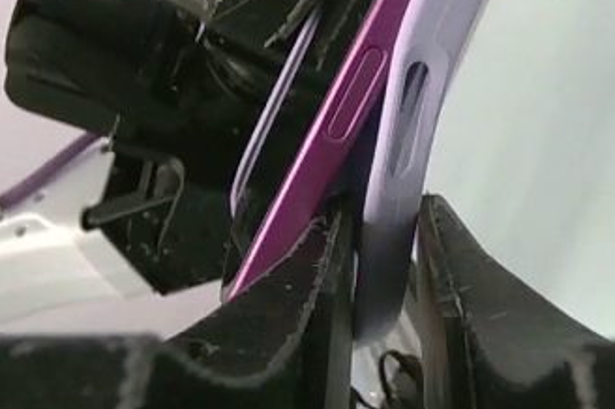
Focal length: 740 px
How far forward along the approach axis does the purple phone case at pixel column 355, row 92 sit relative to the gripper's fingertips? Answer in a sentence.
The remaining forward travel before the fingers are even with the purple phone case at pixel column 355, row 92 is 0.5 inches.
